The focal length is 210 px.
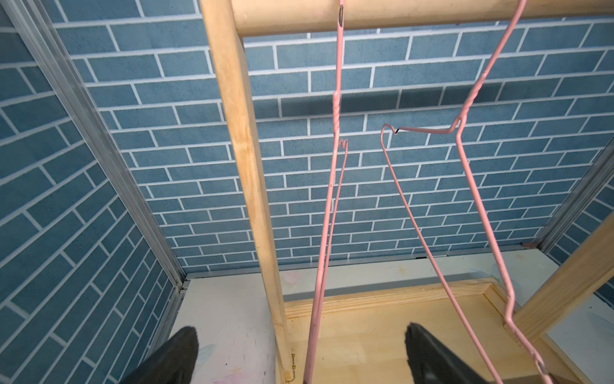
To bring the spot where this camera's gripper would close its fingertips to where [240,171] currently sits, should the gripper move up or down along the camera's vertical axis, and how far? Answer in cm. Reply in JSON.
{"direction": "up", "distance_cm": 7.7}

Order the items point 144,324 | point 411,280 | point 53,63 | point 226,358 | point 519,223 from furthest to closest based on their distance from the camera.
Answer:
point 519,223 → point 411,280 → point 144,324 → point 226,358 → point 53,63

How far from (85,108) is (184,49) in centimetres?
21.3

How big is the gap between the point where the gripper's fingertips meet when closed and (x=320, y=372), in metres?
0.452

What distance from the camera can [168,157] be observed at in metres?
0.485

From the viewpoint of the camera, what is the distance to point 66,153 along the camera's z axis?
385 mm

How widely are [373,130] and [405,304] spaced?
1.370 feet

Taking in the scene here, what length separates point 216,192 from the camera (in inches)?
21.36

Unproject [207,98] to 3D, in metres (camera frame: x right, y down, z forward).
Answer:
(-0.184, -0.198, 0.425)

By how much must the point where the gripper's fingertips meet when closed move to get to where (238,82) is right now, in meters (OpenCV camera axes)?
(-0.042, -0.128, 0.048)

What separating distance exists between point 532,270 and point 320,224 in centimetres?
63.6

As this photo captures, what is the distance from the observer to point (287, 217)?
1.974 feet

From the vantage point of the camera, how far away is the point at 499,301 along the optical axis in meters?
0.525

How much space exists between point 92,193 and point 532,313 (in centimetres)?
90.8

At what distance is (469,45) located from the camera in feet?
1.314

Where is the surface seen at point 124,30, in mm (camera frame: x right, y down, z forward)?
(-292, -275, 359)

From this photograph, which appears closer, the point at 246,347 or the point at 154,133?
the point at 154,133

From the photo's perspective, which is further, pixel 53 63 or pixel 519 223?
pixel 519 223

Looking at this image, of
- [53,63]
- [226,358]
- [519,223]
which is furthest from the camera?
[519,223]

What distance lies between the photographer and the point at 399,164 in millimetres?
530

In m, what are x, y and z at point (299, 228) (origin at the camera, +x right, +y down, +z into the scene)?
(-0.001, 0.063, 0.626)

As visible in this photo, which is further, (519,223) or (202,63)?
(519,223)

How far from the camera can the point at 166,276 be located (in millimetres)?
642

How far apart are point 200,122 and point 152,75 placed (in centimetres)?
10.4

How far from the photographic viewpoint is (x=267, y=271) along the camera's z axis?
0.250 meters

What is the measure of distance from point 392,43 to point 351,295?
0.507 m

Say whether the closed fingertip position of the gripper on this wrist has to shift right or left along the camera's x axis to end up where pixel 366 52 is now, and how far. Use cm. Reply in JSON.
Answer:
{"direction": "right", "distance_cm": 12.4}
